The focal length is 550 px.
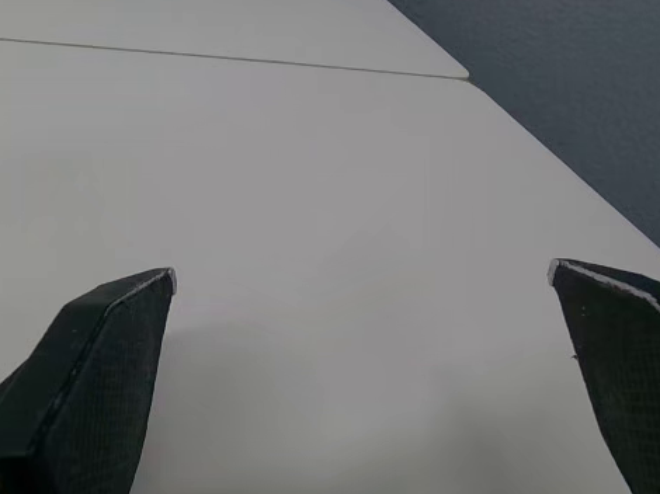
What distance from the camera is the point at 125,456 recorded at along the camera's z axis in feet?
0.255

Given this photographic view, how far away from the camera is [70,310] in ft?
0.246

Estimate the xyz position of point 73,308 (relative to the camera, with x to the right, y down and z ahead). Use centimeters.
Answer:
(-3.6, 0.8, 7.6)

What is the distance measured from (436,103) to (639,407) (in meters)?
0.256

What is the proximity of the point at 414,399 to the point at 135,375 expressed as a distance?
0.071 meters

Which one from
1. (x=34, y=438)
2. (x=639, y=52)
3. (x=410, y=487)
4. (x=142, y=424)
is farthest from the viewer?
(x=639, y=52)

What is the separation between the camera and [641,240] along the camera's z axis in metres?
0.253

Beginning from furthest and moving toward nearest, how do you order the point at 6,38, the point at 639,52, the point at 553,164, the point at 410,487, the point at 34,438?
1. the point at 639,52
2. the point at 553,164
3. the point at 6,38
4. the point at 410,487
5. the point at 34,438

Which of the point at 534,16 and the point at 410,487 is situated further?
the point at 534,16

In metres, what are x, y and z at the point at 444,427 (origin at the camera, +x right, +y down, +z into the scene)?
(0.026, 0.040, 0.125)

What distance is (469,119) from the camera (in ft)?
1.007

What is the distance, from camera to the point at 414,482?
0.376ft

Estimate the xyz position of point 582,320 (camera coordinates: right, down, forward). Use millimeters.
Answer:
(43, 12, 94)

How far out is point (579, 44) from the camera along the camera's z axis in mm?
531

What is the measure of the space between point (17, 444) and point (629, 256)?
0.785 feet

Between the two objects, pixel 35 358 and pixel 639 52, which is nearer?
pixel 35 358

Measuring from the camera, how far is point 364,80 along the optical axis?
0.303m

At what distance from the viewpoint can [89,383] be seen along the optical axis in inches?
2.65

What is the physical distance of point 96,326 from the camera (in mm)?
71

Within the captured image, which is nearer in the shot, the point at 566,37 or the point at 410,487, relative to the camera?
the point at 410,487

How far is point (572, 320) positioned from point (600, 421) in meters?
0.017
